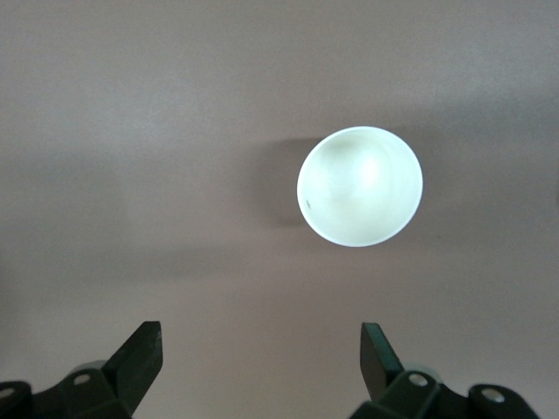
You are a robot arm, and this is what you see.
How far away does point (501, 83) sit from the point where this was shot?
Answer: Approximately 269 mm
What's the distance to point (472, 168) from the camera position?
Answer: Approximately 287 mm
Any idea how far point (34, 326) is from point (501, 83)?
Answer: Approximately 491 mm
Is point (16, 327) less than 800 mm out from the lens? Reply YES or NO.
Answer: YES
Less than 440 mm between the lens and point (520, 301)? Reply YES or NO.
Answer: YES
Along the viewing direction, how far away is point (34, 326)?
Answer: Approximately 346 mm
